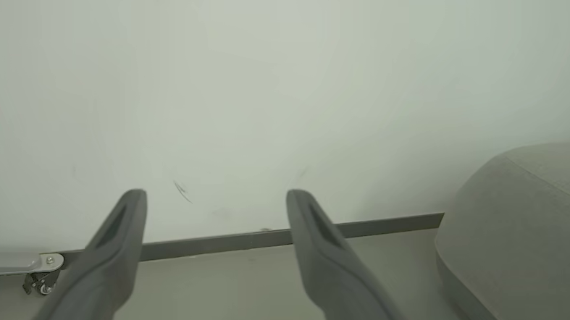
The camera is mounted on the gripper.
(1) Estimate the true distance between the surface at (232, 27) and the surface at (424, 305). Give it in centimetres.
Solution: 66 centimetres
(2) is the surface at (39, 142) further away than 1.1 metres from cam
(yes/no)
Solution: no
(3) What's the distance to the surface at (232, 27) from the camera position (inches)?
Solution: I'd say 24 inches.
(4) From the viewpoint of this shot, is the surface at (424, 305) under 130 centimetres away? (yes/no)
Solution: yes
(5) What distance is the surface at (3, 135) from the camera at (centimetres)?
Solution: I'd estimate 55 centimetres.
